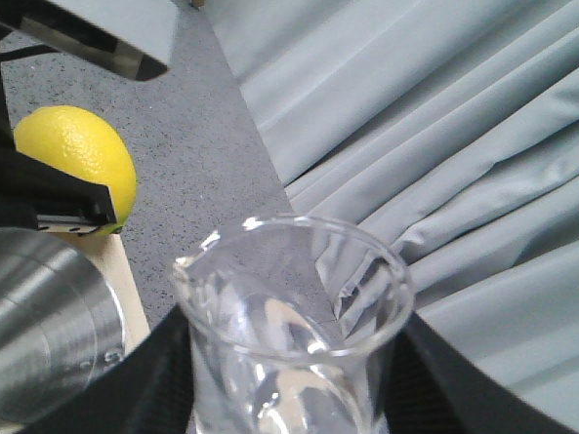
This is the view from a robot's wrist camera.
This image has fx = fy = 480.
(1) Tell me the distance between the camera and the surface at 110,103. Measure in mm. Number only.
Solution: 461
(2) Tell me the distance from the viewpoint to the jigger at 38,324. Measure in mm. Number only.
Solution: 120
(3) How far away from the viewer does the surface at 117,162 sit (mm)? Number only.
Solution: 294
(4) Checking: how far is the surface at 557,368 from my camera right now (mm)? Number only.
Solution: 518
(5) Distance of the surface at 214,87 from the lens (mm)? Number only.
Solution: 675
